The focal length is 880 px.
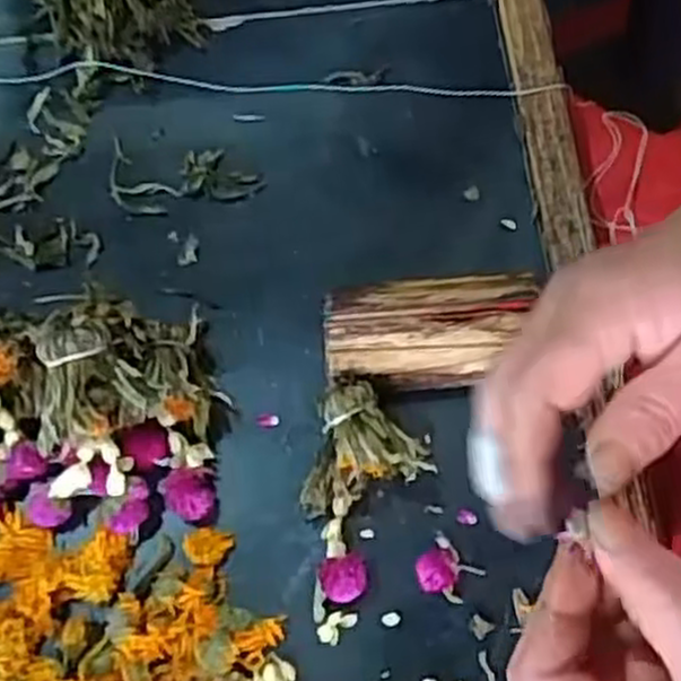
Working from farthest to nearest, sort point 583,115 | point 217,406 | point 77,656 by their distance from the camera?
point 583,115 → point 217,406 → point 77,656

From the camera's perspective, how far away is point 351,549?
385 millimetres

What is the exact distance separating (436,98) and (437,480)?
209 mm

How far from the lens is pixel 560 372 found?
0.893 ft

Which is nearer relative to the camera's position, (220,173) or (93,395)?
(93,395)

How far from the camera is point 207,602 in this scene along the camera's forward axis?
37.2 centimetres

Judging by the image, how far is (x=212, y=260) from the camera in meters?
0.444

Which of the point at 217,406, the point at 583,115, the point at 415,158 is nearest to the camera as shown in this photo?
the point at 217,406

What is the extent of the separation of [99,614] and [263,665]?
2.82 inches

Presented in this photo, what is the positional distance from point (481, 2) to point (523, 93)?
0.072 meters

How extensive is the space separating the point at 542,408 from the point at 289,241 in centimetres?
20.3

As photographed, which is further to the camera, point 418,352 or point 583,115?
point 583,115

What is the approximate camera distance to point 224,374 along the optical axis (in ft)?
1.396

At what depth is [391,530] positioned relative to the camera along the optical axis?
0.386 meters

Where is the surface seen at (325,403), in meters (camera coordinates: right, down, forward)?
(-0.005, 0.027, 0.384)

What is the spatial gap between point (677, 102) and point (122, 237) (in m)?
0.716

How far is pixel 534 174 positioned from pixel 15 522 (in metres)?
0.293

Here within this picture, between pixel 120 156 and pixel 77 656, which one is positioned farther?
pixel 120 156

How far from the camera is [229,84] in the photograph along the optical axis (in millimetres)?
483

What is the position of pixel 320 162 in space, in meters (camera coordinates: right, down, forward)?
(-0.009, -0.094, 0.463)

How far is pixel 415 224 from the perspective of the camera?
17.42 inches

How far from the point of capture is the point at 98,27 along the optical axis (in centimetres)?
48.5

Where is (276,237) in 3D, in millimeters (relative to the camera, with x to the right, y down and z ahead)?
(-31, -52, 444)
